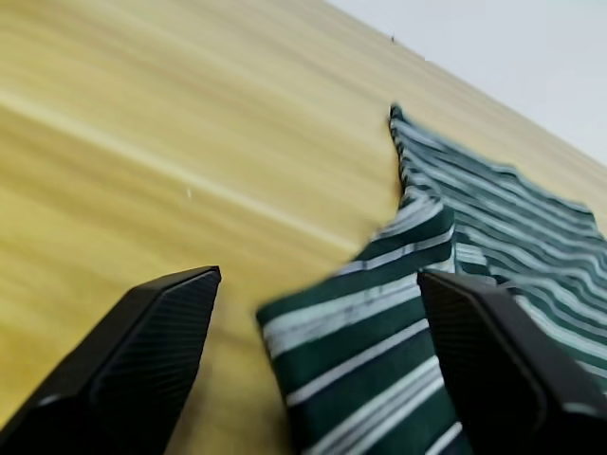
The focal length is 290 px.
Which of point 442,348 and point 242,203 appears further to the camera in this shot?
point 242,203

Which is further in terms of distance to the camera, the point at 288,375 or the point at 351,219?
the point at 351,219

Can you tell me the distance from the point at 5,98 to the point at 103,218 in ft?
0.279

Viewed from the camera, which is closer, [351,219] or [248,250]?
[248,250]

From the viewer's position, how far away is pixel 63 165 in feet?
0.396

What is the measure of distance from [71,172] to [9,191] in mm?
22

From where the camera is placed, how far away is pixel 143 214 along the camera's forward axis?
0.121 m

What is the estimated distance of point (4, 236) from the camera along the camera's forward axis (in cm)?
9.5

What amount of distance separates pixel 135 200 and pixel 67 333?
0.193 ft

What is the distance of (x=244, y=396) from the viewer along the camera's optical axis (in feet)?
0.316

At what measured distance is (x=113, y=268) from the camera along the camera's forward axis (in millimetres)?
103

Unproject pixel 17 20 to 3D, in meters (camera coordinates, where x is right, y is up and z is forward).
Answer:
(-0.176, 0.137, 0.165)

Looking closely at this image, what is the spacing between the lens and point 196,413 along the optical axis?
8.8 cm

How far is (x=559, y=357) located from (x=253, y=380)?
85mm

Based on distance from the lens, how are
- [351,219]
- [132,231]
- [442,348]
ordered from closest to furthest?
[442,348]
[132,231]
[351,219]

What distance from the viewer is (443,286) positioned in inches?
3.07

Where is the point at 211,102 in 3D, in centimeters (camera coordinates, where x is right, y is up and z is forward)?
(-6.5, 9.6, 19.4)

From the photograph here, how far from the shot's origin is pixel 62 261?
98mm

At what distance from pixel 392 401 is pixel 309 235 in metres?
0.084

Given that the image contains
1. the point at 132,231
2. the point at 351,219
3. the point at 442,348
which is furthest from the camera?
the point at 351,219

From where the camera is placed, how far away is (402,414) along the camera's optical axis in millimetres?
113

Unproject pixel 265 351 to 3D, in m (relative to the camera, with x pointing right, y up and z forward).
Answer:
(-0.016, -0.040, 0.108)

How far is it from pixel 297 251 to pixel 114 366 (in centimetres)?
9.6
